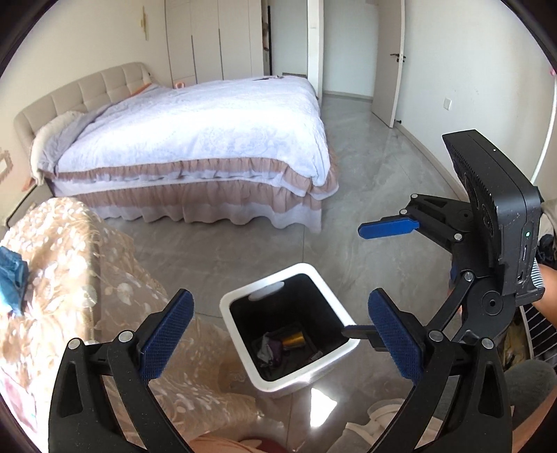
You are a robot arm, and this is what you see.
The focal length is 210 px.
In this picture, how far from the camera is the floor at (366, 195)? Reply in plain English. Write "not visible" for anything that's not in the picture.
Depth: 109 cm.
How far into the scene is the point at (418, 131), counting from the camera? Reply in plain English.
That's 167 cm.
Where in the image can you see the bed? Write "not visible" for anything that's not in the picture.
(195, 139)
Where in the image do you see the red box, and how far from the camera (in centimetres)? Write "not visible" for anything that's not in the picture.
not visible
